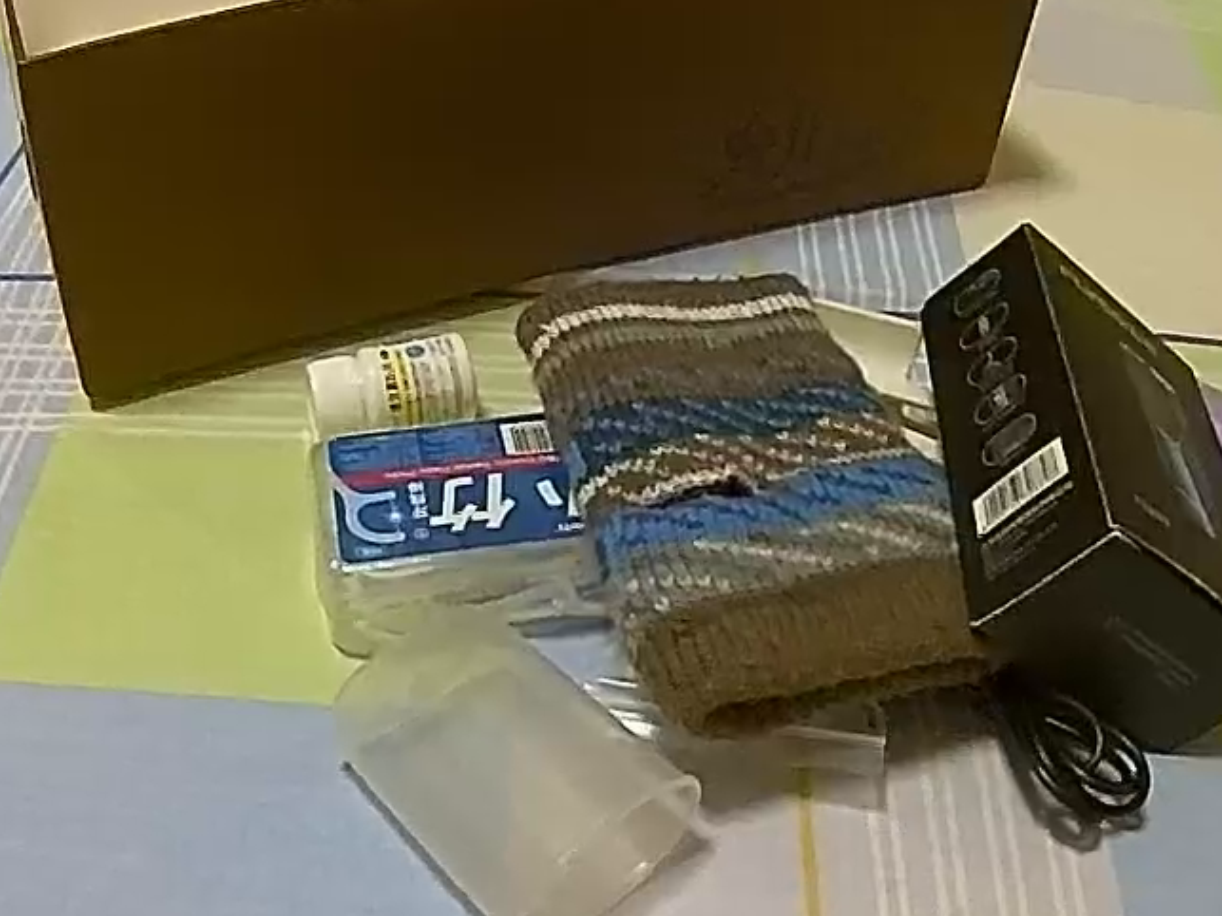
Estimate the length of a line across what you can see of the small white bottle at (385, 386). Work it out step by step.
Physical size: about 4.7 cm
Endpoints: (311, 396), (475, 374)
Size in pixels = sqrt((475 - 311)^2 + (396 - 374)^2) = 165 px
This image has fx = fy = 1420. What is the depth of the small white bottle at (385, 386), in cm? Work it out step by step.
Depth = focal length * physical size / size in pixels = 1420 * 4.7 / 165 = 40.4 cm
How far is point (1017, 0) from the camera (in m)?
0.456
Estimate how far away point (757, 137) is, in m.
0.449
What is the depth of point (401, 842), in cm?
31.4
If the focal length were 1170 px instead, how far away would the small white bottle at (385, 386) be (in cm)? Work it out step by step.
Depth = focal length * physical size / size in pixels = 1170 * 4.7 / 165 = 33.3 cm
